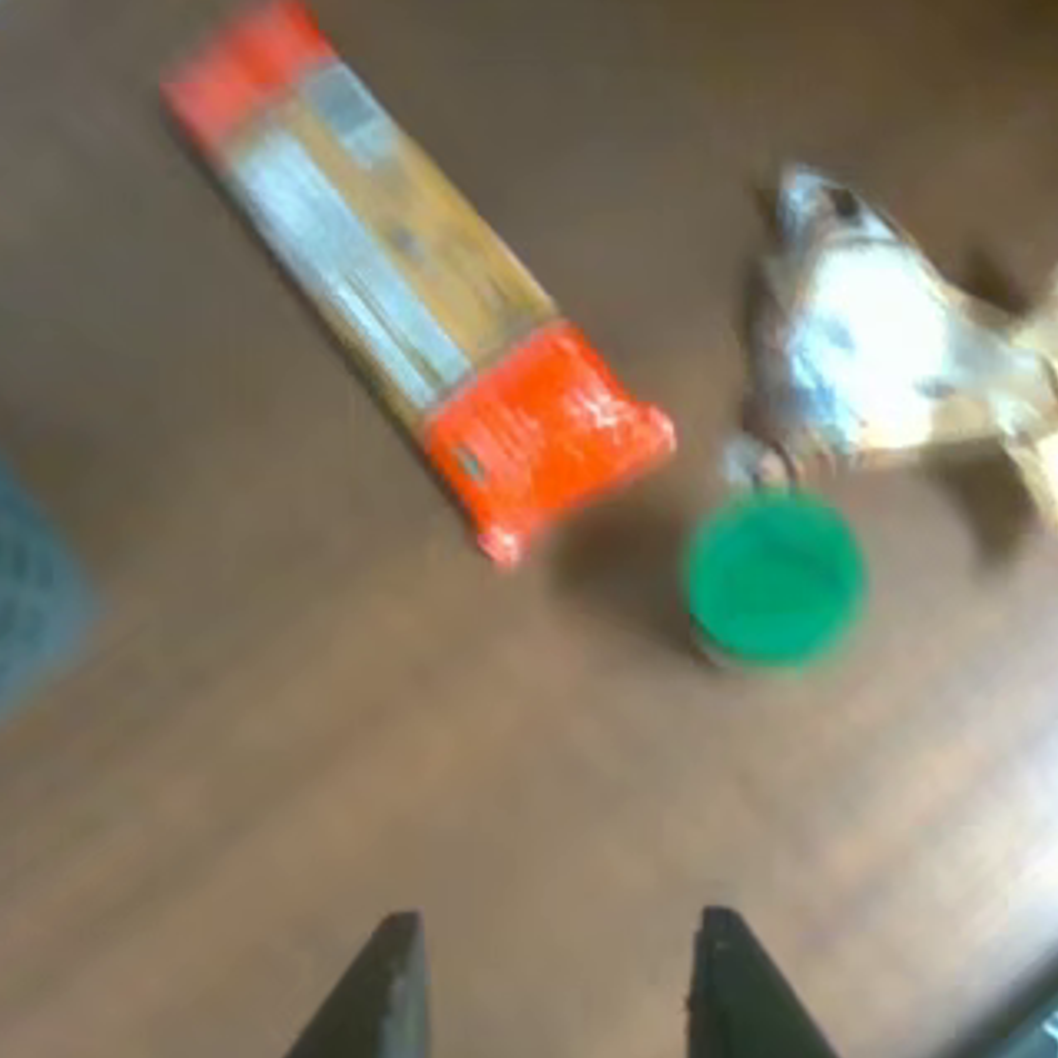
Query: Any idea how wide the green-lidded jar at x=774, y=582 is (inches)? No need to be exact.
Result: about 3 in
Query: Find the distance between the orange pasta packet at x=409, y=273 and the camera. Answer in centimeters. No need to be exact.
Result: about 50 cm
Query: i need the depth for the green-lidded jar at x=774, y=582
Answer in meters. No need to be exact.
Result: about 0.40 m
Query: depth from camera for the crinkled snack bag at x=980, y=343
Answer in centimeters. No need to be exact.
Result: about 45 cm
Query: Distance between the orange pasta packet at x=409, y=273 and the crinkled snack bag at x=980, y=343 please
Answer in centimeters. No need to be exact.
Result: about 25 cm
